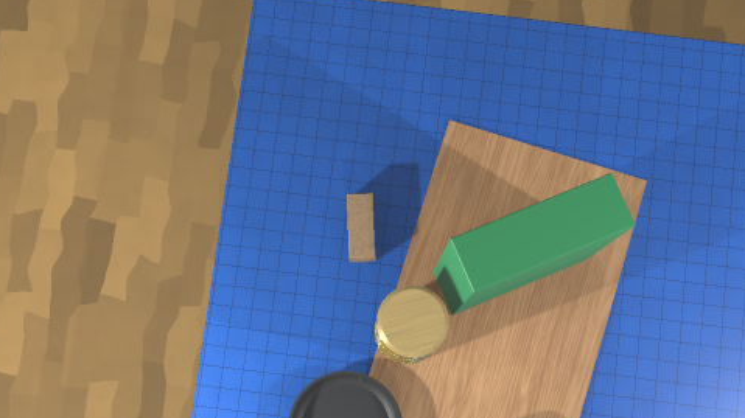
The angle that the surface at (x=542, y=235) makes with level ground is 0 deg.
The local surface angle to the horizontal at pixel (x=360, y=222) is 0 deg.
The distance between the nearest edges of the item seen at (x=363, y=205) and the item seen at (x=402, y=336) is 1.8 inches.
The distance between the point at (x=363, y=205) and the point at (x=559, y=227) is 9.7 inches.
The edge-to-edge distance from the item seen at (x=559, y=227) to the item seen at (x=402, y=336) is 0.6 inches.
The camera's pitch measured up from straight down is 11 deg.
